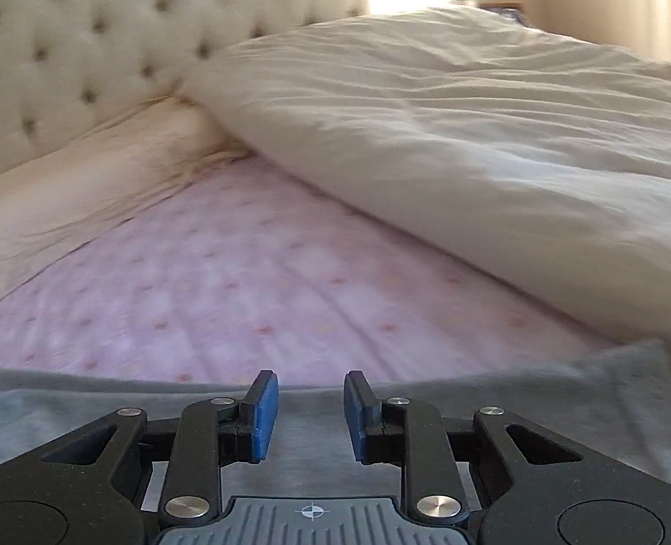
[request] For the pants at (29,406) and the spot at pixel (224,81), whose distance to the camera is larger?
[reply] the spot at pixel (224,81)
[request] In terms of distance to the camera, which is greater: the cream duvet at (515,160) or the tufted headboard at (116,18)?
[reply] the tufted headboard
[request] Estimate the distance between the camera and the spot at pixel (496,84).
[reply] about 60.9 centimetres
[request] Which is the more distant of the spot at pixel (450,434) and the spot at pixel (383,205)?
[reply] the spot at pixel (383,205)
